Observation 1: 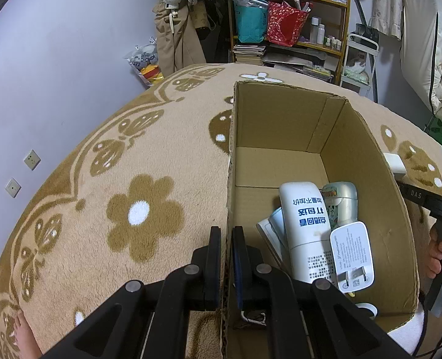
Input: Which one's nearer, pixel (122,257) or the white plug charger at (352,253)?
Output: the white plug charger at (352,253)
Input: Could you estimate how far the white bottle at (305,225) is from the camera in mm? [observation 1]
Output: about 140 millimetres
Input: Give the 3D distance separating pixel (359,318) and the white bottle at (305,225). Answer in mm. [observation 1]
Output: about 103 millimetres
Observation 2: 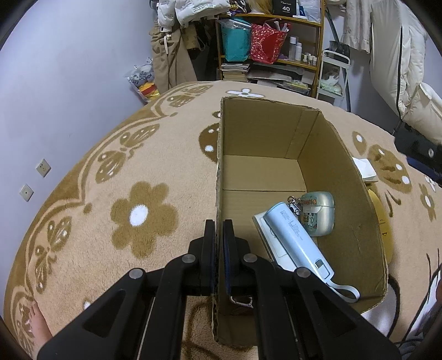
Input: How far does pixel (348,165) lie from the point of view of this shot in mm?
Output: about 144 millimetres
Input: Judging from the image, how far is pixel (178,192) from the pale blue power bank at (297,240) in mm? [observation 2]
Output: about 171 millimetres
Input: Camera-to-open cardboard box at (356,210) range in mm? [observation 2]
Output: about 128 millimetres
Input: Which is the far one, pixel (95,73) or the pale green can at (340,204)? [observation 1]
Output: pixel (95,73)
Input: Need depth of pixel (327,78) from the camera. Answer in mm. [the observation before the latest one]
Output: about 890 millimetres
